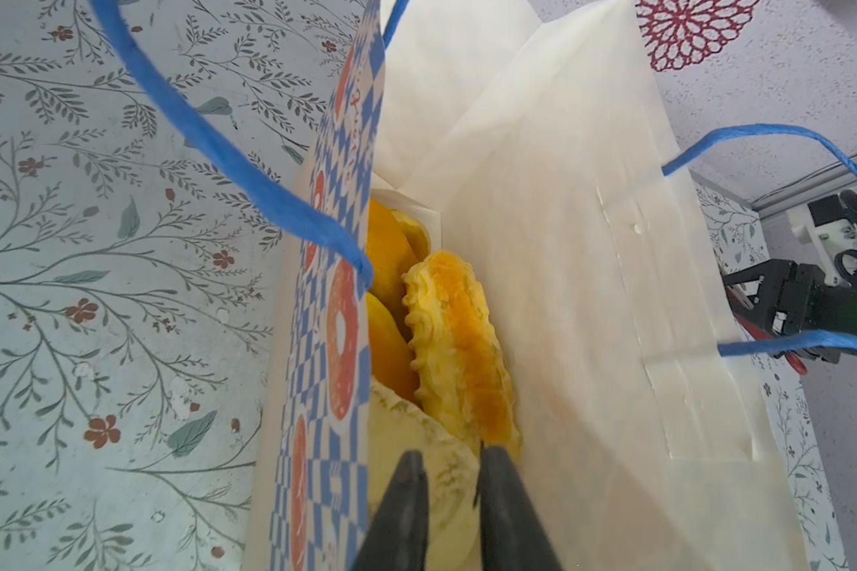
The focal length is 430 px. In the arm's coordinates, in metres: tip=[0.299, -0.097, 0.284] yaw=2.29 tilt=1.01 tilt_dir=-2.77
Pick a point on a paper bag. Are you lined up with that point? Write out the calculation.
Paper bag: pixel (523, 143)
Where the gripper would land if lowered vertically: (269, 460)
Offset right in the image ≈ 0.104 m
Offset up in the image ≈ 0.178 m
Image right, in the arm's axes = (cos(yaw), sin(yaw)) = (cos(2.29), sin(2.29)) = (-0.659, 0.752)
Image up, in the arm's axes = (-sin(yaw), cos(yaw)) = (-0.752, -0.659)
Move = offset right × image right + offset up × image up = 0.104 × (-0.659, 0.752) + 0.178 × (-0.752, -0.659) = (-0.202, -0.039) m
Goal = tip + move = (0.299, -0.097) + (-0.202, -0.039) = (0.097, -0.136) m
Length of the move = √((-0.202)² + (-0.039)²) = 0.206 m
Lined up (within 0.02 m)? 0.206 ≥ 0.02, so no
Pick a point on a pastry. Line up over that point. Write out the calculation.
Pastry: pixel (394, 348)
Where the gripper would land if lowered vertically: (269, 460)
Offset right in the image ≈ 0.051 m
Offset up in the image ≈ 0.061 m
Image right, in the arm's axes = (cos(yaw), sin(yaw)) = (cos(2.29), sin(2.29)) = (-0.659, 0.752)
Image up, in the arm's axes = (-sin(yaw), cos(yaw)) = (-0.752, -0.659)
Move = offset right × image right + offset up × image up = 0.051 × (-0.659, 0.752) + 0.061 × (-0.752, -0.659) = (-0.079, -0.002) m
Goal = tip + move = (0.299, -0.097) + (-0.079, -0.002) = (0.220, -0.099) m
Length of the move = √((-0.079)² + (-0.002)²) = 0.079 m
Lined up before the move (within 0.02 m)? 0.079 ≥ 0.02, so no
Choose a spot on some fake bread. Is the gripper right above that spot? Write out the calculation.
Fake bread: pixel (458, 364)
Where the gripper would land if lowered vertically: (269, 460)
Offset right in the image ≈ 0.089 m
Offset up in the image ≈ 0.051 m
Image right, in the arm's axes = (cos(yaw), sin(yaw)) = (cos(2.29), sin(2.29)) = (-0.659, 0.752)
Image up, in the arm's axes = (-sin(yaw), cos(yaw)) = (-0.752, -0.659)
Move = offset right × image right + offset up × image up = 0.089 × (-0.659, 0.752) + 0.051 × (-0.752, -0.659) = (-0.097, 0.033) m
Goal = tip + move = (0.299, -0.097) + (-0.097, 0.033) = (0.202, -0.064) m
Length of the move = √((-0.097)² + 0.033²) = 0.102 m
Lined up (within 0.02 m)? 0.102 ≥ 0.02, so no
